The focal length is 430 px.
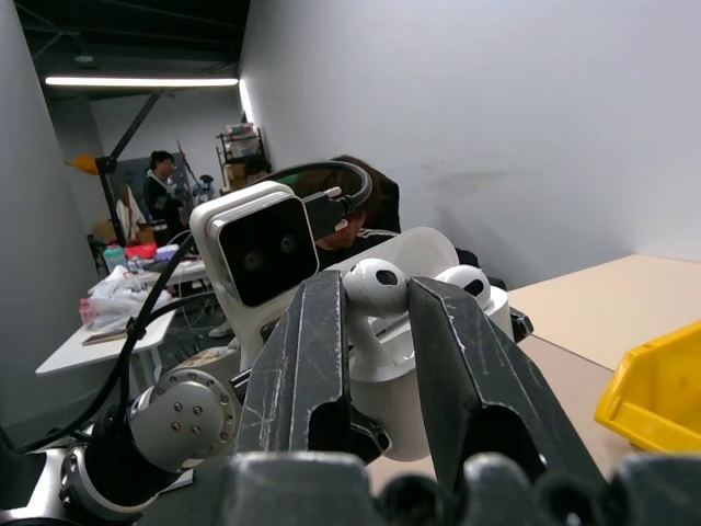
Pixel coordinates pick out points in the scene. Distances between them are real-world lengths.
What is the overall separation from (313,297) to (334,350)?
1.8 centimetres

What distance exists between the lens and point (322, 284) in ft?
0.289

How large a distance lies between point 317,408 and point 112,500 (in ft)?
0.818

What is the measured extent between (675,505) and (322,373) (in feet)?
0.140

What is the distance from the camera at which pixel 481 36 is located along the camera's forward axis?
1.000 meters

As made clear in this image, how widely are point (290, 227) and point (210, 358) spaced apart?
4.13 inches

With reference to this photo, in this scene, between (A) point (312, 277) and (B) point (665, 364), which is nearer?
(A) point (312, 277)

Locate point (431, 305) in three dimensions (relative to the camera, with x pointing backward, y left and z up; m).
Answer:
(-0.082, -0.016, -0.008)

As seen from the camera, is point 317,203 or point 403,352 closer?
point 403,352

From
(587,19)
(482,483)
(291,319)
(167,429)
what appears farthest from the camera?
(587,19)

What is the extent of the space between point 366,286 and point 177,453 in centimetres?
19.0

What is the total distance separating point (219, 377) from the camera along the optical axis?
23.1cm

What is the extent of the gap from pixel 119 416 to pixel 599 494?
9.81 inches

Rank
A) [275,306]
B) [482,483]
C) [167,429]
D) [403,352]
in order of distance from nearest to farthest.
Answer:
[482,483] → [403,352] → [275,306] → [167,429]

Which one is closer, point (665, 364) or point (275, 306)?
point (275, 306)

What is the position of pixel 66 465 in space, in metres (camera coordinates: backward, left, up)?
(-0.251, 0.164, -0.120)

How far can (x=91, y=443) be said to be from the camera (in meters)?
0.242

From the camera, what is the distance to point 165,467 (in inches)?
9.24

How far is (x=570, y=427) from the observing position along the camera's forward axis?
59 millimetres

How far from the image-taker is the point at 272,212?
17.3 centimetres

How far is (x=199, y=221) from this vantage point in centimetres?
17.0

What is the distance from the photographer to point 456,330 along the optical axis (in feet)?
0.231

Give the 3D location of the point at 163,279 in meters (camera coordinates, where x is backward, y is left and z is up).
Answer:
(-0.246, 0.103, -0.010)
